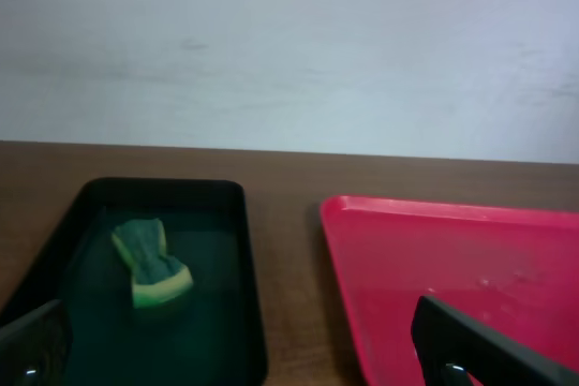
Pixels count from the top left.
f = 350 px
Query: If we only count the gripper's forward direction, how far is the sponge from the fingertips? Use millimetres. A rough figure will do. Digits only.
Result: 173
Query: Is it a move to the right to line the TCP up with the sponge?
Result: no
